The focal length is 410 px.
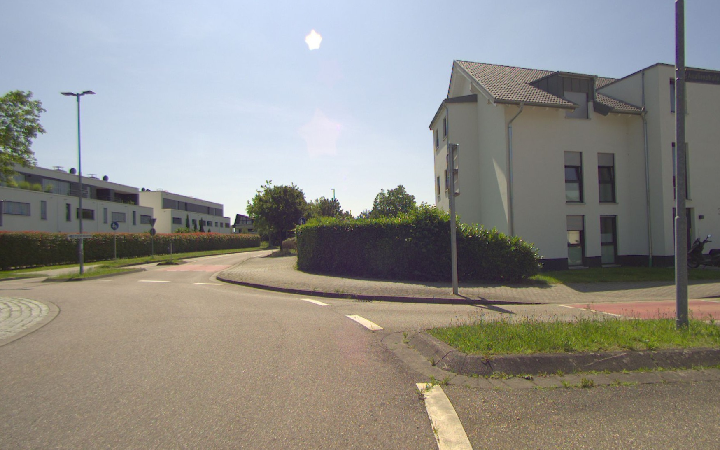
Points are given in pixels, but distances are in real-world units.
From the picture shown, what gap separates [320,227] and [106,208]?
41.6m

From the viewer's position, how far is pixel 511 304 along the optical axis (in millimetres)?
9427

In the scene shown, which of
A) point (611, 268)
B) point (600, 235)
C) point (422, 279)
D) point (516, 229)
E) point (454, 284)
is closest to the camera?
point (454, 284)

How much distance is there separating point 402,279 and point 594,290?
5622mm

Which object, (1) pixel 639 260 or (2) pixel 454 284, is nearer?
(2) pixel 454 284

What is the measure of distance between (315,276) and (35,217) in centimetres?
3643

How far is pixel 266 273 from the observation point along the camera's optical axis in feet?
54.2

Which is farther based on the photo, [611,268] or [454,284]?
[611,268]

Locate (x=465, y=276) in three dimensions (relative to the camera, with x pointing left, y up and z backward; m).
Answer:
(-3.53, -1.67, -13.66)

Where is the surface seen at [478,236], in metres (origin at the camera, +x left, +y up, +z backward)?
(-3.91, -0.38, -13.53)

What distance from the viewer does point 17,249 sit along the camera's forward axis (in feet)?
89.5

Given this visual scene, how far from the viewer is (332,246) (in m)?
16.1

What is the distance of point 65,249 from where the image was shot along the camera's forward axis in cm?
3118

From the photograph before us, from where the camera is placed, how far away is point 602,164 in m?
19.8

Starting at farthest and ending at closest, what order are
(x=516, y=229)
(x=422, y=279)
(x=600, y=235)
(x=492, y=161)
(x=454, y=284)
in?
1. (x=600, y=235)
2. (x=492, y=161)
3. (x=516, y=229)
4. (x=422, y=279)
5. (x=454, y=284)

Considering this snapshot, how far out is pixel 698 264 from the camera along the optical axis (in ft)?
55.2

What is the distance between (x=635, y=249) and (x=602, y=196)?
9.35ft

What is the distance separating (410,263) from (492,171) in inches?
293

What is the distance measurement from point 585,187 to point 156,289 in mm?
18093

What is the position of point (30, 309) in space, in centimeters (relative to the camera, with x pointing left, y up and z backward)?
(688, -169, -830)

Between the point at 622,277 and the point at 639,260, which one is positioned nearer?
the point at 622,277

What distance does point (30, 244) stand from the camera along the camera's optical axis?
28.0 metres

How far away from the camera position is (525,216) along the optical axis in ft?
58.0
